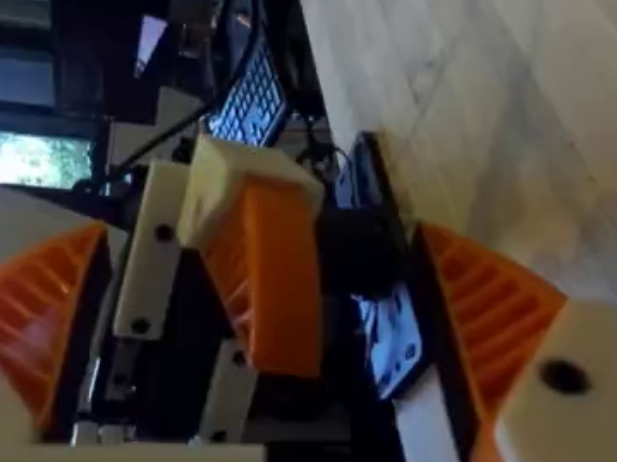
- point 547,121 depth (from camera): 30 cm
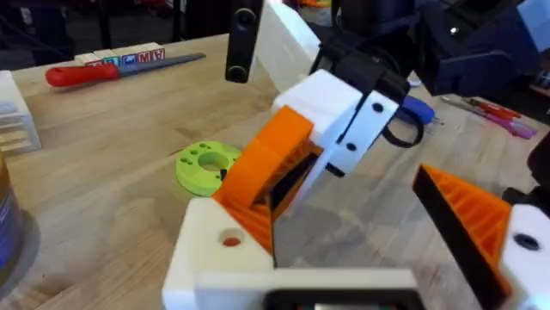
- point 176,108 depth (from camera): 51 cm
